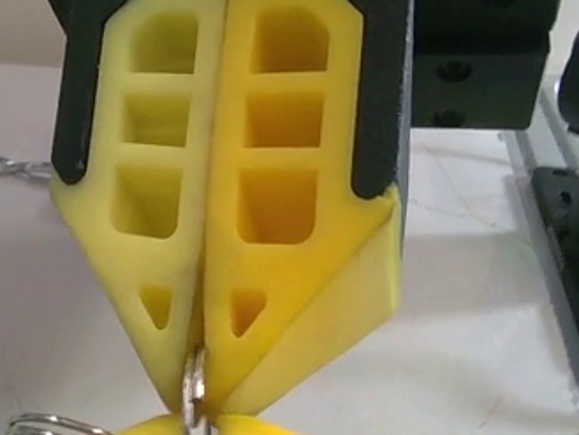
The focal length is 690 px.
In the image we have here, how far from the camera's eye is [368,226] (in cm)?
9.1

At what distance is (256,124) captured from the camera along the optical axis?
3.91 inches

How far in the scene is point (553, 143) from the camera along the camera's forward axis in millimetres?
567

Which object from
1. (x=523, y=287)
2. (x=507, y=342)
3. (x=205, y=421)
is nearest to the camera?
(x=205, y=421)

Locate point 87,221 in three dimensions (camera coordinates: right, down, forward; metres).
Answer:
(-0.029, 0.001, 0.098)

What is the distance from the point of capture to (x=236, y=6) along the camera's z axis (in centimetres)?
10.0

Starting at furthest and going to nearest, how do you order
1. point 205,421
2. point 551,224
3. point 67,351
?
1. point 551,224
2. point 67,351
3. point 205,421

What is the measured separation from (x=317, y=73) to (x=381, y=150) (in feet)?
0.046

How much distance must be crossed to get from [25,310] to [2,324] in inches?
0.59

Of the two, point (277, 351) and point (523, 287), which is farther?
point (523, 287)

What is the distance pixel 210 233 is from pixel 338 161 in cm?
2.0

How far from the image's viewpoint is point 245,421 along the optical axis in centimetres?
8.8

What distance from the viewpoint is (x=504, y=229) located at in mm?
462

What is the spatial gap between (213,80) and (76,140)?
0.022 meters

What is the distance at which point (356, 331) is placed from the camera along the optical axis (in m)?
0.104

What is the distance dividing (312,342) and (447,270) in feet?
1.101

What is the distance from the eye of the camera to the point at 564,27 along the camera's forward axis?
0.679 metres

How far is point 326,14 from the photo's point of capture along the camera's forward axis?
97mm

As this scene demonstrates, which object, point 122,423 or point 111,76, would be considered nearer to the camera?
point 111,76

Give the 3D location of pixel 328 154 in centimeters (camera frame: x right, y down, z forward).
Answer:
(0.5, -0.8, 9.3)

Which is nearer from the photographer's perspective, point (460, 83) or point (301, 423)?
point (460, 83)

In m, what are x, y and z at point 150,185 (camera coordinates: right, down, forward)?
(-0.020, -0.005, 0.100)

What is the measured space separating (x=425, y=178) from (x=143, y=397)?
276mm
